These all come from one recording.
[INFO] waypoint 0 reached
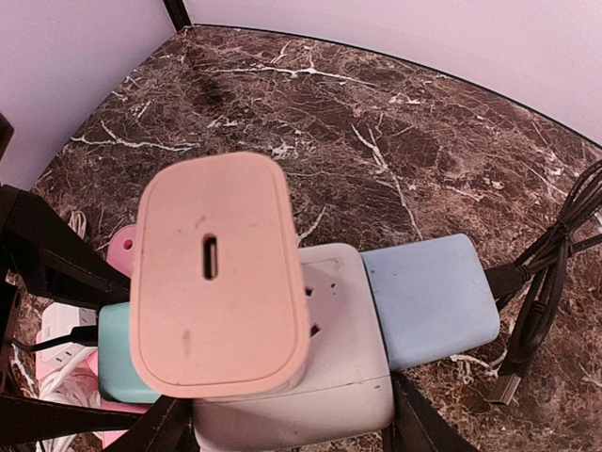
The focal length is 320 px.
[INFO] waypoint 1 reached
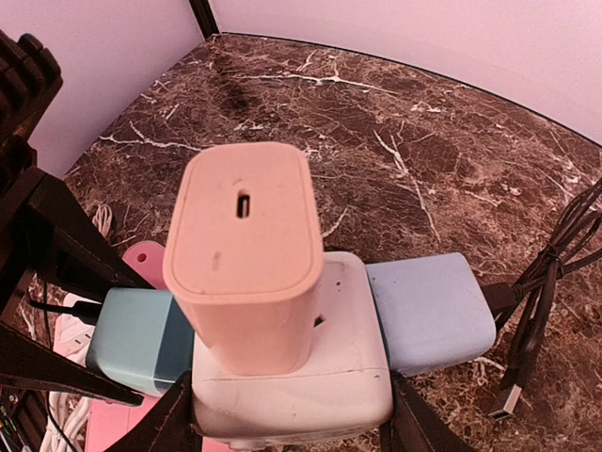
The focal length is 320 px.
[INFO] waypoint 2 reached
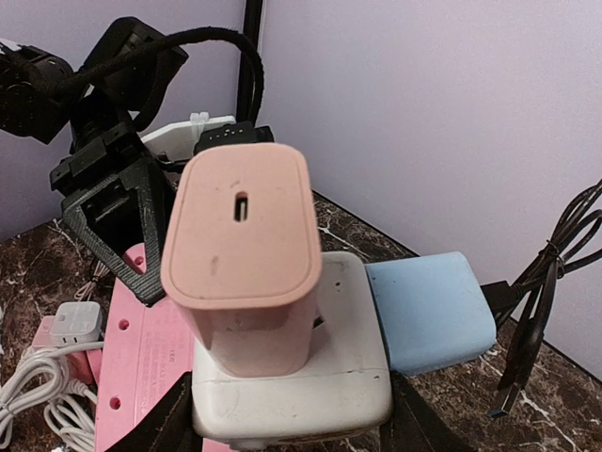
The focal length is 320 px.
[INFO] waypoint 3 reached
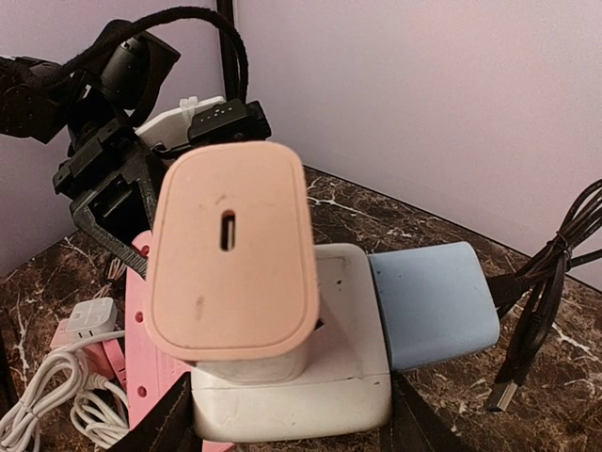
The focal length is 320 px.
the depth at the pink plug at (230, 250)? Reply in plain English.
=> Close to 2.1 inches.
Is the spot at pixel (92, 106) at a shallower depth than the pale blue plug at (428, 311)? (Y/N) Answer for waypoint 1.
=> N
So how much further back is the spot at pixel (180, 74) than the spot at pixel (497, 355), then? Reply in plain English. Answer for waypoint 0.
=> Approximately 9.8 inches.
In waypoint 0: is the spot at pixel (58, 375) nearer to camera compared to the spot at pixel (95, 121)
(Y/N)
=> Y
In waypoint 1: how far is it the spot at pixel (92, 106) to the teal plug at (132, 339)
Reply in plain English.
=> Just about 23.5 inches.
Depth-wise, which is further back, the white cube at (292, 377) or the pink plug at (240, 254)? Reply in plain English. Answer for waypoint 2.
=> It would be the white cube.
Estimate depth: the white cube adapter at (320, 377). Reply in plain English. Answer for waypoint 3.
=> Depth: 3.1 inches.
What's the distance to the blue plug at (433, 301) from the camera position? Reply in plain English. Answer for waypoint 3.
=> Looks like 3.9 inches.
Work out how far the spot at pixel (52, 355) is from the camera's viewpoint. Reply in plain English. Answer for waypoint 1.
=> It's about 3.3 inches away.
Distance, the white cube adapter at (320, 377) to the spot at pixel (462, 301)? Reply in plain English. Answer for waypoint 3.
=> approx 2.2 inches
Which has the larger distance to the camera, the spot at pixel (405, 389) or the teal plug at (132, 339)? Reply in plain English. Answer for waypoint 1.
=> The teal plug at (132, 339) is deeper.
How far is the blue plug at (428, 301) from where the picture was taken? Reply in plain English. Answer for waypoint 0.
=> Roughly 3.6 inches.
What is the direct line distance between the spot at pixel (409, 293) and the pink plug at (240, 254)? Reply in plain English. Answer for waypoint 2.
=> I get 2.8 inches.
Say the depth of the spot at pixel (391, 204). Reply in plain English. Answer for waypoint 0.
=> The camera is 13.1 inches from the spot at pixel (391, 204).
